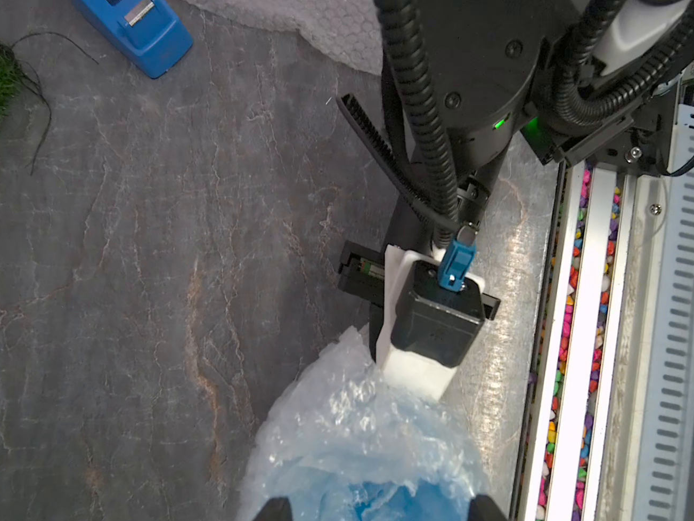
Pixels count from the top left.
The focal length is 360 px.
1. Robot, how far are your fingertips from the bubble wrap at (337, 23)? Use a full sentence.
From the fingertips, the distance to the bubble wrap at (337, 23) comes to 38.4 cm.
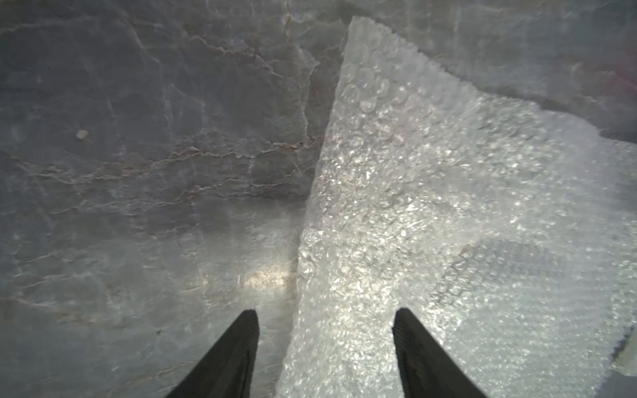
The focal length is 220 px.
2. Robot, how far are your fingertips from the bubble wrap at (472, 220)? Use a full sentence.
From the fingertips, the distance to the bubble wrap at (472, 220) comes to 14.7 cm.
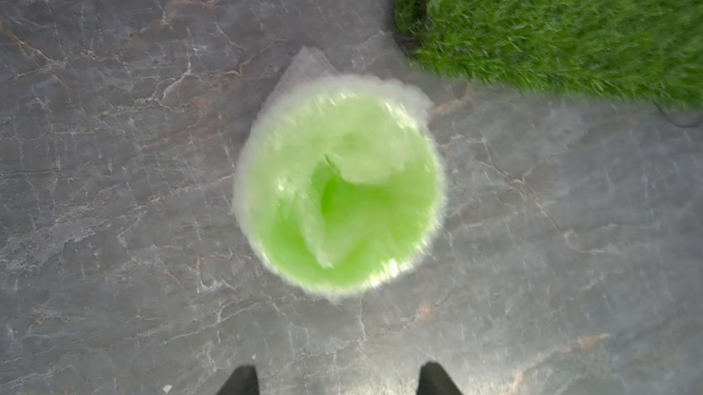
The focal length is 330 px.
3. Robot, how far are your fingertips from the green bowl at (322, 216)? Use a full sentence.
From the fingertips, the distance to the green bowl at (322, 216) comes to 8.0 cm.
